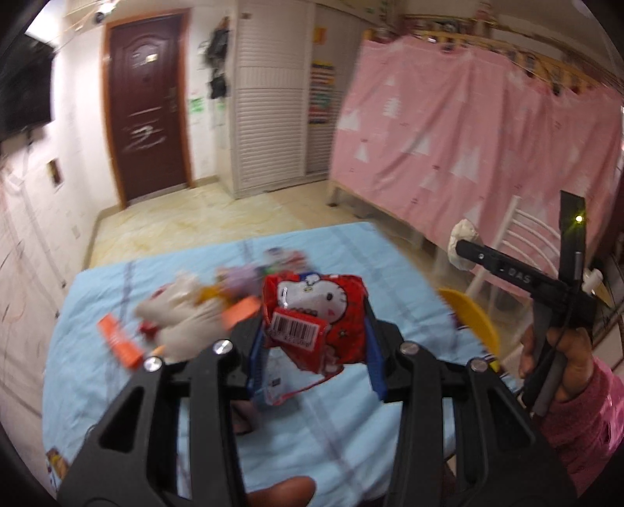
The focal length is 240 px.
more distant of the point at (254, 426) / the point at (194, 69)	the point at (194, 69)
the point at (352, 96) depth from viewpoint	1.62 m
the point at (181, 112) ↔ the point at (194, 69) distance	0.47 m
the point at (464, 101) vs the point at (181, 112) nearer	the point at (464, 101)
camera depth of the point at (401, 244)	1.71 m
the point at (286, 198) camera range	2.25 m
